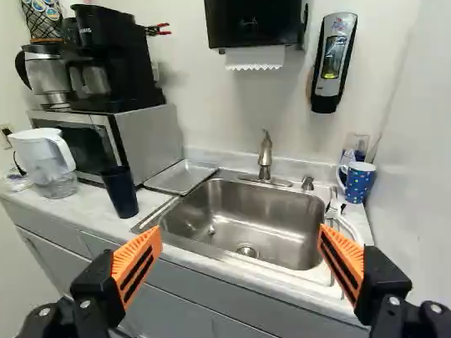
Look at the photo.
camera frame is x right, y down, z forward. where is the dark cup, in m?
(-0.365, -0.010, 0.602)
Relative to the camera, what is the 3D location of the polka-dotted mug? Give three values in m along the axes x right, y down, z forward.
(0.421, -0.043, 0.671)
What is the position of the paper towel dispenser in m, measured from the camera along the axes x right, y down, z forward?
(0.035, -0.494, 0.552)
